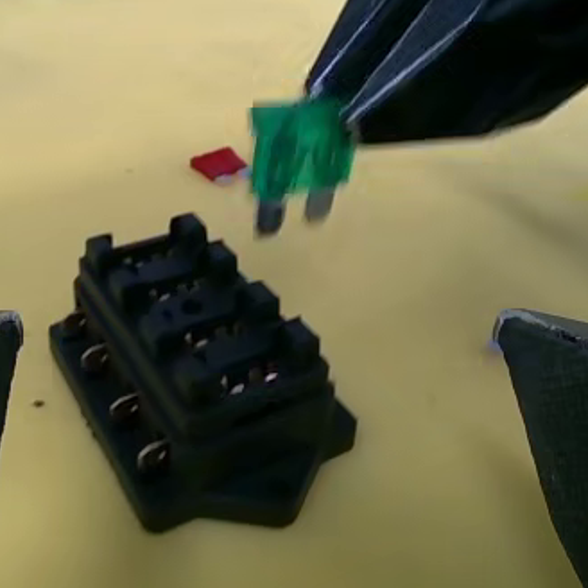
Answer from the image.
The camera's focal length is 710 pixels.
Q: how far apart the red fuse at (221, 164) and the green fuse at (305, 146)
A: As the crow flies, the red fuse at (221, 164) to the green fuse at (305, 146) is 17.2 cm.
Q: what depth is the black fuse box at
A: The black fuse box sits 13.5 cm from the camera.
Q: How far does the red fuse at (221, 164) lie from the point of view of this shot?
A: Along the camera's viewing axis, the red fuse at (221, 164) is 26.5 cm out.
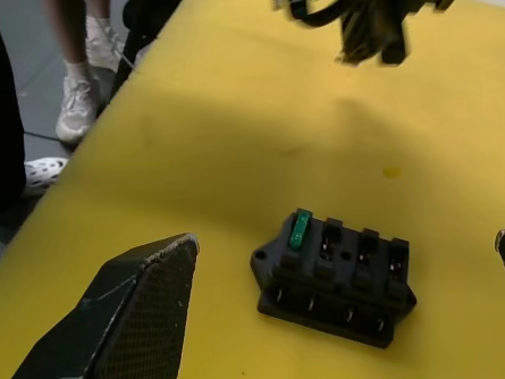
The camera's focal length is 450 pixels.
Q: how far apart the green fuse at (303, 216) and the black fuse box at (330, 278)
A: As the crow flies, the green fuse at (303, 216) to the black fuse box at (330, 278) is 3.1 cm.
Q: what depth is the green fuse at
A: The green fuse sits 20.2 cm from the camera.
Q: How far does the black fuse box at (330, 278) lie from the point of view of this shot?
A: Along the camera's viewing axis, the black fuse box at (330, 278) is 19.3 cm out.
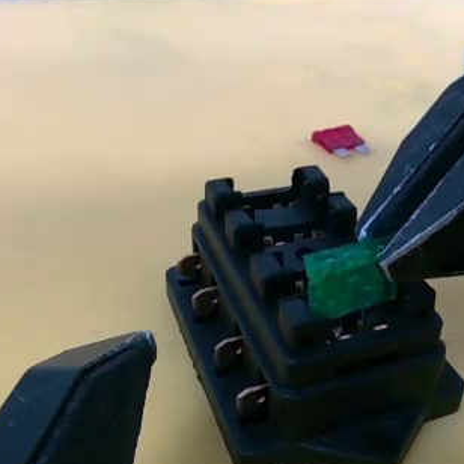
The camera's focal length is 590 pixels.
Q: how far apart the small black slotted fuse box at (326, 395) and the tiny green blade fuse at (347, 279)
A: As the crow flies, the small black slotted fuse box at (326, 395) to the tiny green blade fuse at (347, 279) is 2.3 cm.
Q: what depth is the tiny green blade fuse at (347, 279) at
A: The tiny green blade fuse at (347, 279) sits 10.3 cm from the camera.
Q: How far does the red fuse at (339, 140) lie from the point of view of this shot?
A: Along the camera's viewing axis, the red fuse at (339, 140) is 23.8 cm out.
